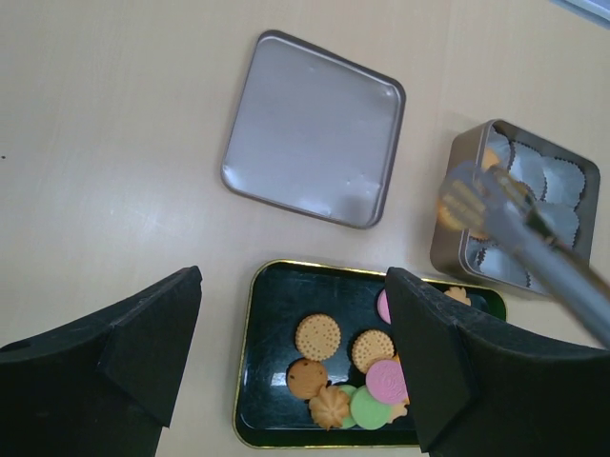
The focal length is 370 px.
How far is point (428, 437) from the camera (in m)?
0.100
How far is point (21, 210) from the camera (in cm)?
32.7
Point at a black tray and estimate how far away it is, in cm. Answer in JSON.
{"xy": [289, 290], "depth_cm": 39.1}
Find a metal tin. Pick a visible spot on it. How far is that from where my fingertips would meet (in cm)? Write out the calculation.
Where the fingertips would meet: pixel (292, 274), depth ≈ 14.9 cm
Metal tin: pixel (315, 138), depth ≈ 41.3 cm
Forward = object depth − fingertip depth = 41.3 − 14.9 = 26.4 cm
Right of the fingertips ≈ 1.4 cm
Down from the fingertips ≈ -12.2 cm
Distance = √(forward² + right² + down²) = √(26.4² + 1.4² + (-12.2)²) = 29.1 cm
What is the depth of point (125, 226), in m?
0.351
